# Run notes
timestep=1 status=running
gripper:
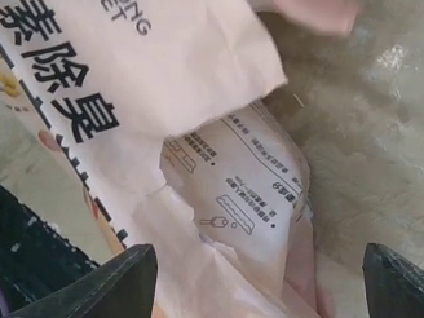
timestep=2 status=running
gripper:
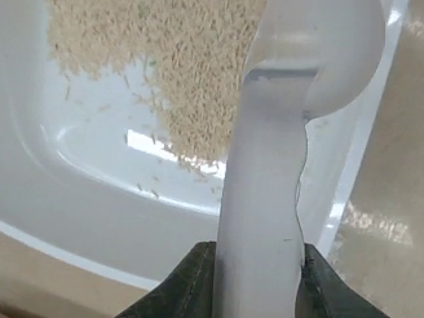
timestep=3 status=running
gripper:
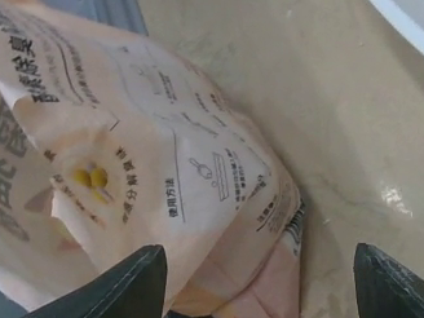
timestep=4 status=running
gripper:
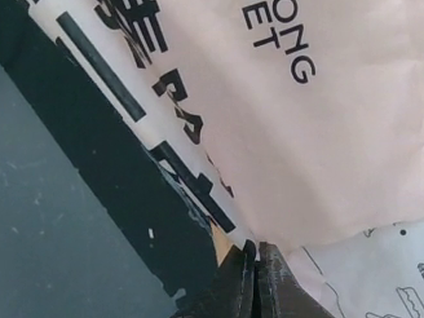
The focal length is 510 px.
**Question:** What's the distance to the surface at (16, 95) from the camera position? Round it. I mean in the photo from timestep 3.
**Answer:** 22 cm

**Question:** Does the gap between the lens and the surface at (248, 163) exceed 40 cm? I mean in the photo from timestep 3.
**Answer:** No

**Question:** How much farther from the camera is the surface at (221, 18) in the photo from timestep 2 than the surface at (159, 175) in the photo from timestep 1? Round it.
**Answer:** 14 cm

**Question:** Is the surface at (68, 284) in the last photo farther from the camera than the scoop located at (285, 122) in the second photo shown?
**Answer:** Yes

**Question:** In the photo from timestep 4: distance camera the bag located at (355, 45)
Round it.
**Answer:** 13 cm

